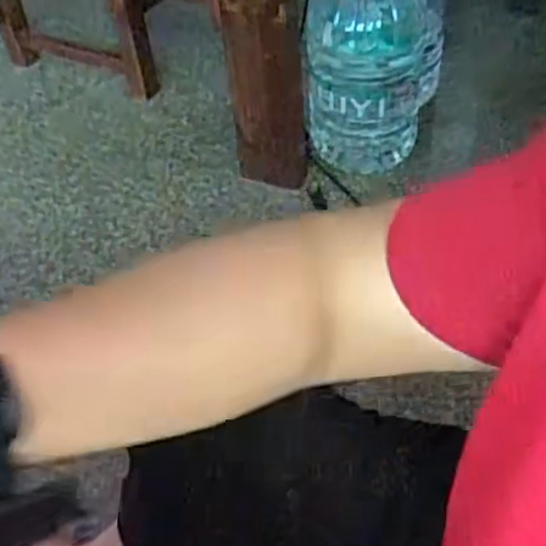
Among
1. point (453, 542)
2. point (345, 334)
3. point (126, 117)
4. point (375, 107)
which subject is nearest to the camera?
point (453, 542)

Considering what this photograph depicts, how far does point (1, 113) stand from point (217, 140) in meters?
0.560

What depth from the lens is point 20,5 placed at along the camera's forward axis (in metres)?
1.834

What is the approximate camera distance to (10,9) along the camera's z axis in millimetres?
1846

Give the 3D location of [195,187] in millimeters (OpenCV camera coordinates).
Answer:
(-159, -182, 1580)

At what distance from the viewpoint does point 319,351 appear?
1.226 ft

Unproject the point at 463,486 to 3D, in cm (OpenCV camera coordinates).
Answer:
(8.1, 9.1, 30.6)

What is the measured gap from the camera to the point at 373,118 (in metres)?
1.430

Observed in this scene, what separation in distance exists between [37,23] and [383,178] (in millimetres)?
935

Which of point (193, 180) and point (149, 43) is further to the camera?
point (149, 43)

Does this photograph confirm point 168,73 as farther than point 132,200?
Yes

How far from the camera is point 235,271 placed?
34.9cm

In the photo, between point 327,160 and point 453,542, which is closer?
point 453,542

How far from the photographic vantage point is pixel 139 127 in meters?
1.746

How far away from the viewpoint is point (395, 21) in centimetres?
147.1

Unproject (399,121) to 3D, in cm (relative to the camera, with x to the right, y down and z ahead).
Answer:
(25.9, -31.0, 148.3)

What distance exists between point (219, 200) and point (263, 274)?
3.975 ft

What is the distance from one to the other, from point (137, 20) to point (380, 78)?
0.738 metres

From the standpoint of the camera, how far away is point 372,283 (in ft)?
1.198

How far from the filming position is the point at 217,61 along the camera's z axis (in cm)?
205.1

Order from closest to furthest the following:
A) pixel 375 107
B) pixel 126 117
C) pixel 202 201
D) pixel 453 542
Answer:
pixel 453 542 → pixel 375 107 → pixel 202 201 → pixel 126 117

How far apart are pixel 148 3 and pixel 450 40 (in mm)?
756

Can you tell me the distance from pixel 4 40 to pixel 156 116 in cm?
54.2
